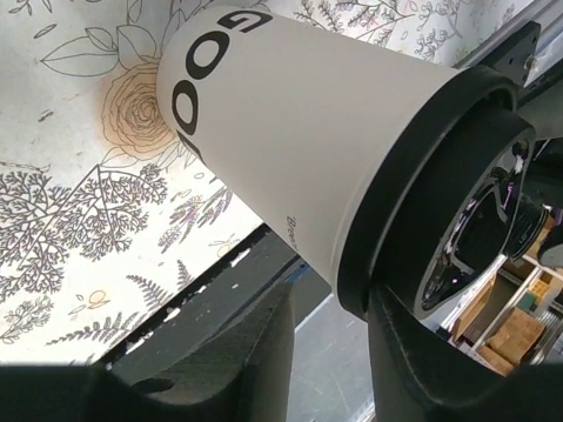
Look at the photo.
Could you figure out which of the point at (x=26, y=312) and the point at (x=558, y=306) is farther away?

point at (x=558, y=306)

If I drew a straight line from the point at (x=558, y=306) to the point at (x=81, y=107), how long would it be in cm? A rough figure will do. Digits only.

457

Camera-to-point at (x=270, y=105) range in cm? A rough figure will do. Digits only.

16

Could you estimate how far the point at (x=478, y=214) is from the camera in cm? A rough figure will do. Digits only.

16

Can you tell if the point at (x=466, y=92) is closer to the camera than the point at (x=81, y=107)?

yes

Estimate depth: the point at (x=44, y=174). (in cm) A rough figure will do. Digits only.

19

How far does the point at (x=478, y=214) sit from the point at (x=44, y=174) in cm? A rough figure will do. Digits only.

15

